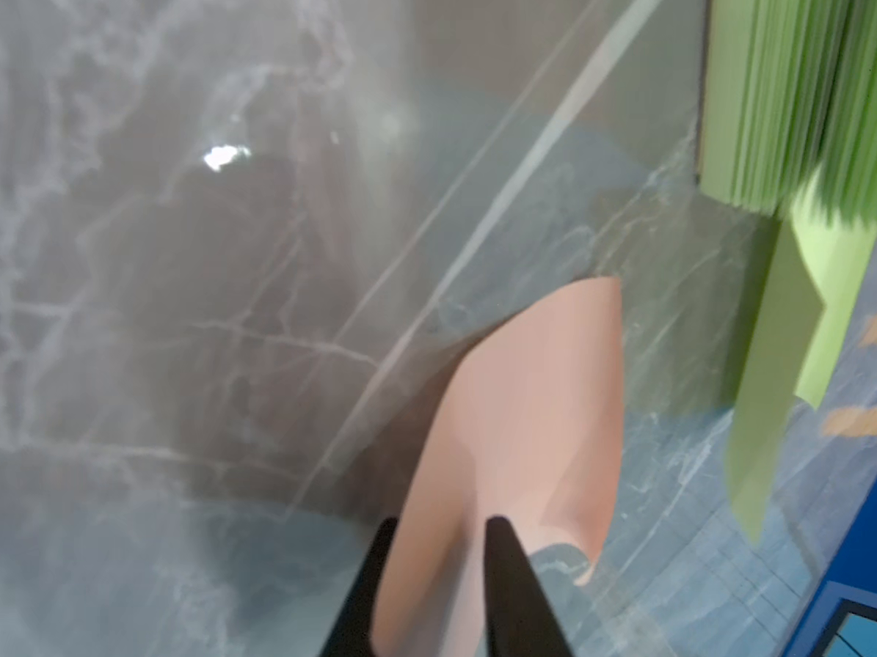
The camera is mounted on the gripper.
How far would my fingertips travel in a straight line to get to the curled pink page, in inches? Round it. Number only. 1
